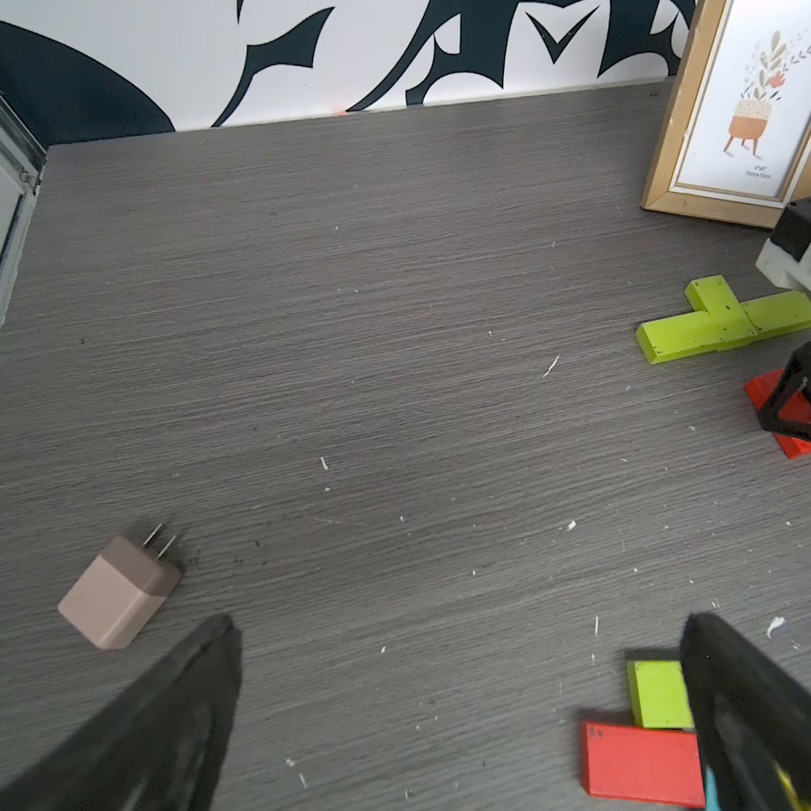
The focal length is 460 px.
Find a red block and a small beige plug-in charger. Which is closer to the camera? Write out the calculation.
Red block: pixel (639, 764), depth ~ 24.3 cm
Small beige plug-in charger: pixel (127, 580), depth ~ 26.8 cm
Comparison: 24.3 < 26.8
Closer: red block
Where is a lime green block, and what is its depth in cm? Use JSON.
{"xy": [657, 689], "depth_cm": 25.7}
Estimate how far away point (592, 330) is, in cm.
38.3
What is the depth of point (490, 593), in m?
0.29
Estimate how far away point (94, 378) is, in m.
0.36
